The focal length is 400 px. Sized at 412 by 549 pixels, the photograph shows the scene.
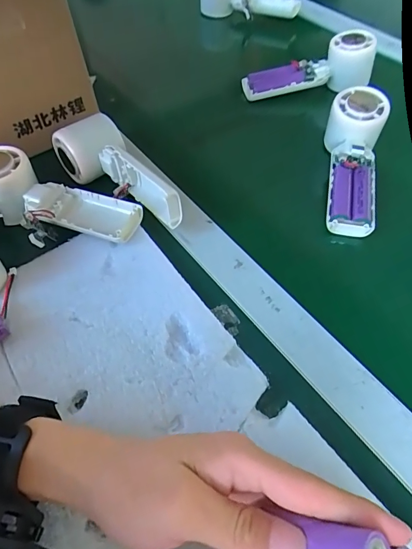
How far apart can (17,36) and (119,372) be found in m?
0.30

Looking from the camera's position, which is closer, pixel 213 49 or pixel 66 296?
pixel 66 296

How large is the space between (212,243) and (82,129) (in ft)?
0.58

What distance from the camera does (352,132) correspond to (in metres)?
0.41

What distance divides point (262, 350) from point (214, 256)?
99 mm

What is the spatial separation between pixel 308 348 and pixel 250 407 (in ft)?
0.22

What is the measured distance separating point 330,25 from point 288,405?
2.141ft

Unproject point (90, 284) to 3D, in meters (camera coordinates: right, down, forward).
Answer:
(-0.097, 0.008, 0.331)

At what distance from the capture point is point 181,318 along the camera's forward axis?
31.2cm

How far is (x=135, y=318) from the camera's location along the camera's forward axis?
31.4 cm

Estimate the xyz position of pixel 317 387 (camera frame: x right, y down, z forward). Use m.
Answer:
(0.080, 0.082, 0.286)

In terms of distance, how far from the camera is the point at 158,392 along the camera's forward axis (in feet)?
0.92

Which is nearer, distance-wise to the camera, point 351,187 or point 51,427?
point 51,427

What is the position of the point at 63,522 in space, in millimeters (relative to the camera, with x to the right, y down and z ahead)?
(-85, 147, 235)

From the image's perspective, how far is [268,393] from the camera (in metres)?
0.28

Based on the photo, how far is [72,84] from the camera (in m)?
0.42

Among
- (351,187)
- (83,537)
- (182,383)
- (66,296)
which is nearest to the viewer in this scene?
(83,537)

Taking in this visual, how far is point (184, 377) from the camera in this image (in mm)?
282

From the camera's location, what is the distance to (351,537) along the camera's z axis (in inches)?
6.21

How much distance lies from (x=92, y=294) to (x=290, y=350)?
16.6 centimetres

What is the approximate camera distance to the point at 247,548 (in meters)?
0.17

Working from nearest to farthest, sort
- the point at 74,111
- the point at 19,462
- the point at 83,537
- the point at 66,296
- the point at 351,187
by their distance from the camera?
the point at 19,462 < the point at 83,537 < the point at 66,296 < the point at 351,187 < the point at 74,111

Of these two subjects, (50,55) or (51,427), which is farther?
(50,55)
